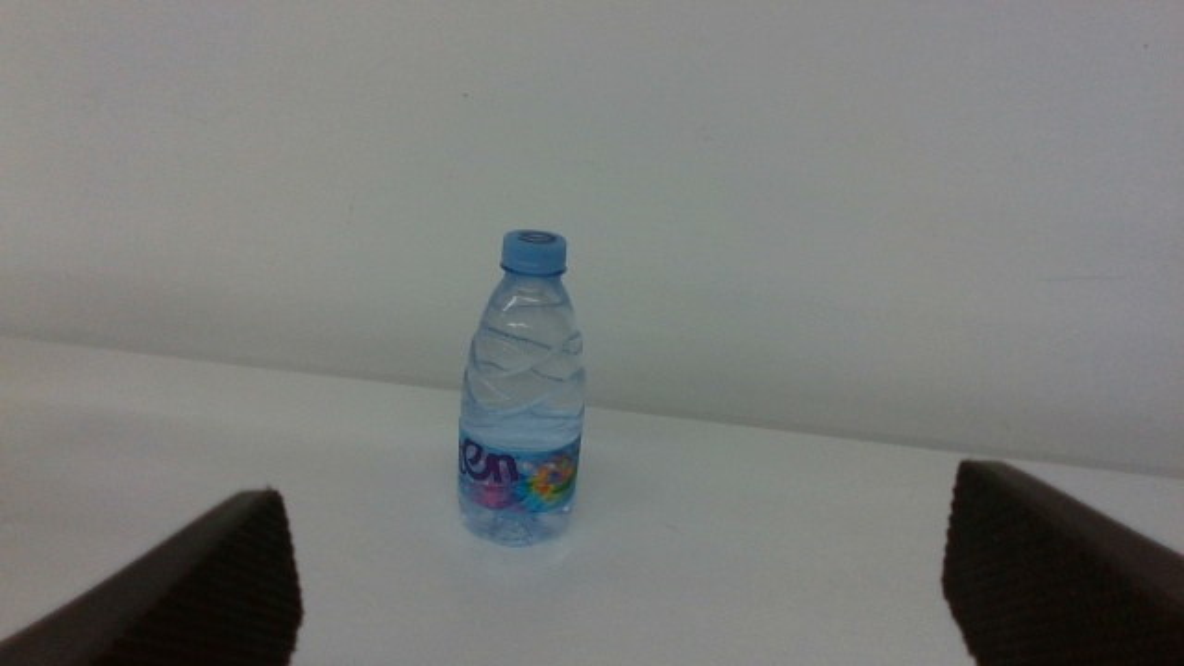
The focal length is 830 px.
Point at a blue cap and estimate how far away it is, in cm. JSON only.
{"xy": [531, 248], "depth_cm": 39.4}
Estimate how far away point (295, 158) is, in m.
0.615
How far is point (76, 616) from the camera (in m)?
0.088
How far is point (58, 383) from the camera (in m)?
0.562
